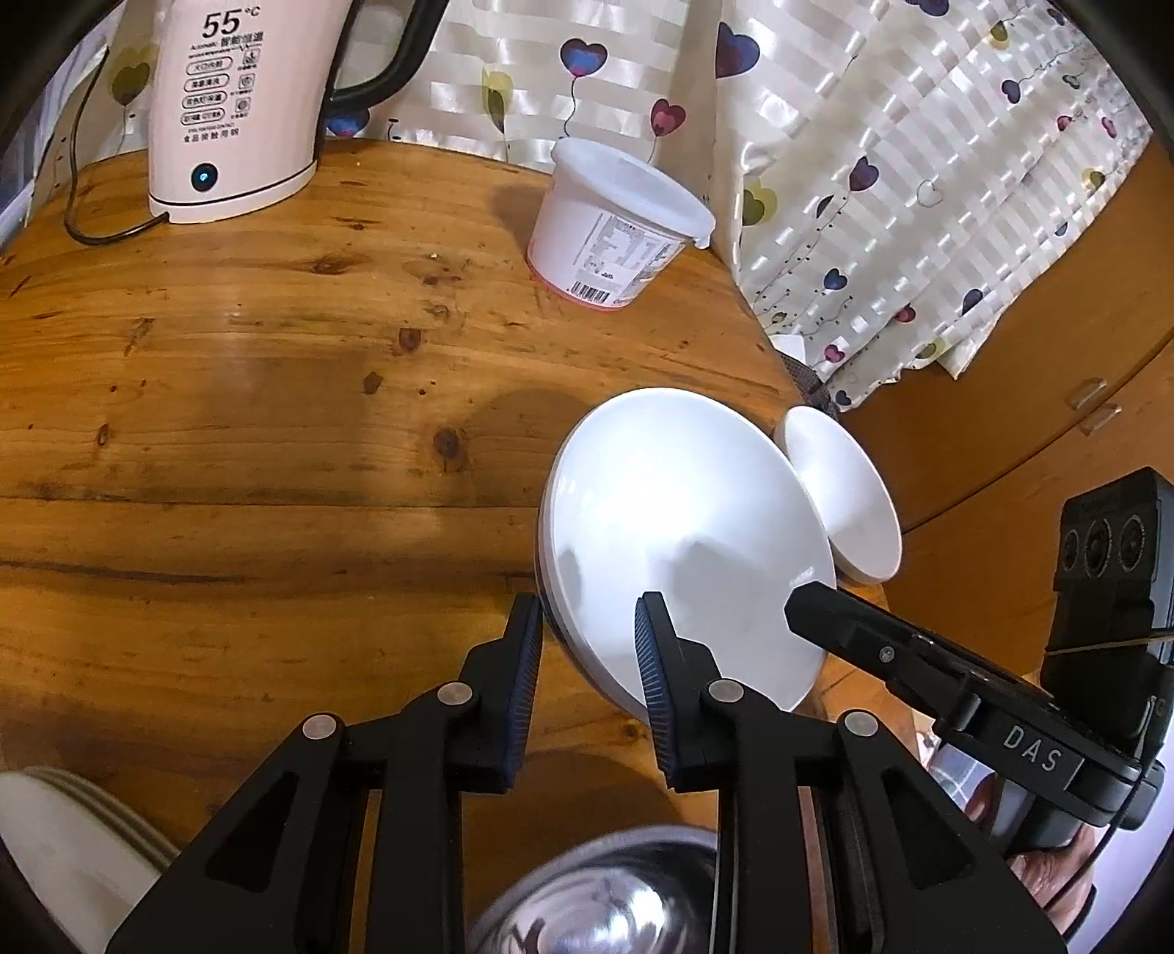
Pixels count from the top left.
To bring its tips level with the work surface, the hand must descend 2.0 inches.
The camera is 6.7 inches above the work surface.
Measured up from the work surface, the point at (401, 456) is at 0.0 inches.
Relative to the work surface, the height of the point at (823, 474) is 1.5 inches.
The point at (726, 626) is 2.0 inches above the work surface.
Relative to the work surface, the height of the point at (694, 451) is 2.8 inches.
